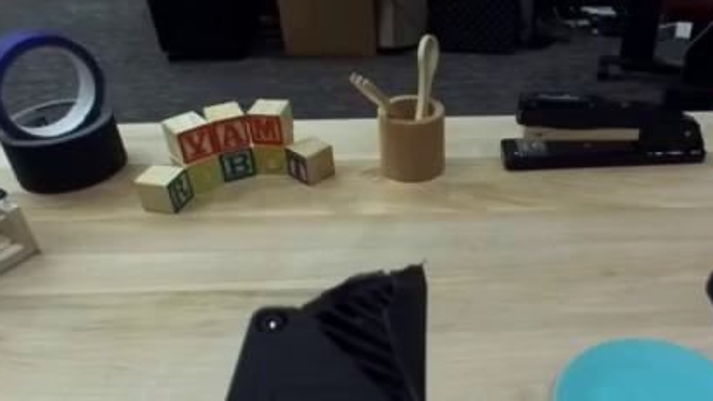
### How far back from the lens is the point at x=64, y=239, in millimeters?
529mm

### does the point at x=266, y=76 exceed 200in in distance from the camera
nope

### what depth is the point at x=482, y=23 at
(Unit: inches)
123.1in

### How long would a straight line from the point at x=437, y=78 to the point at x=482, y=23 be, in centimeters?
43.2cm

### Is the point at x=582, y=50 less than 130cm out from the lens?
nope

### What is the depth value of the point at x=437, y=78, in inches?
116.2in

